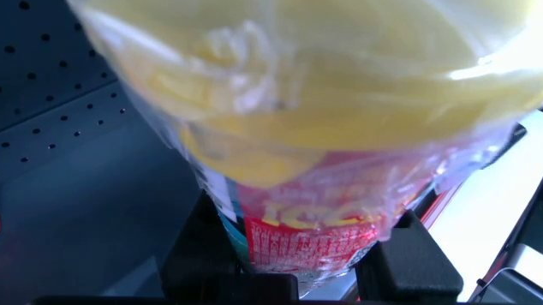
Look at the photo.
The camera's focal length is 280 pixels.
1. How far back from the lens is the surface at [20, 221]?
9.6 inches
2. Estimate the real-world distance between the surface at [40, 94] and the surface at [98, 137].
2.8 inches
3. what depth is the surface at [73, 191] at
10.3 inches
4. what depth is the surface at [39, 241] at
9.3 inches
